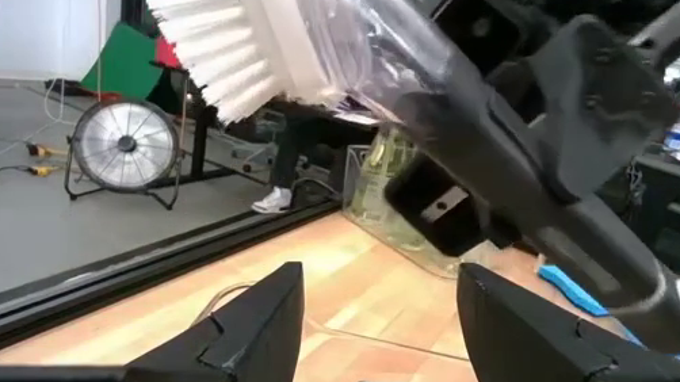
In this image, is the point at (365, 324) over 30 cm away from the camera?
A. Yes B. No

A

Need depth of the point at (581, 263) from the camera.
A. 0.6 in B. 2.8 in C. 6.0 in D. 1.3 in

C

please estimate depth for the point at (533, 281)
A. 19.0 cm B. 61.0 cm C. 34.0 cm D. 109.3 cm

B

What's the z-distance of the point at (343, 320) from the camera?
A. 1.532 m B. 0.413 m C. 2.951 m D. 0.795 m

B

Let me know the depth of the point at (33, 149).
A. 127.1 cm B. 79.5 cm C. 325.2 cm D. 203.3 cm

C

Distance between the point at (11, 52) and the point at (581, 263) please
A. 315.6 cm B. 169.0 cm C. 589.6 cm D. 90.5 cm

C

